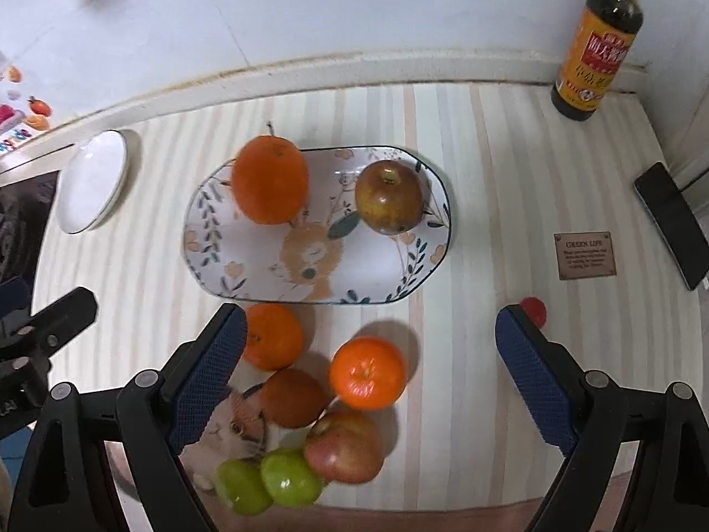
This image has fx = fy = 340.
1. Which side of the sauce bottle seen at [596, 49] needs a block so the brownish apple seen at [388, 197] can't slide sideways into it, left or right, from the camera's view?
left
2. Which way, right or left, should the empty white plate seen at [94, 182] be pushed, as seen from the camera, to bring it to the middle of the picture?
right
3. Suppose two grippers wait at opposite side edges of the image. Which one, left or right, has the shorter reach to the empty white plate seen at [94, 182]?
left
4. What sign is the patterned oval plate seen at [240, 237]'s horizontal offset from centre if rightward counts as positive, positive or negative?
negative
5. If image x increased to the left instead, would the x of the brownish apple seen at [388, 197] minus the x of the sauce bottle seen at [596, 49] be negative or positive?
positive
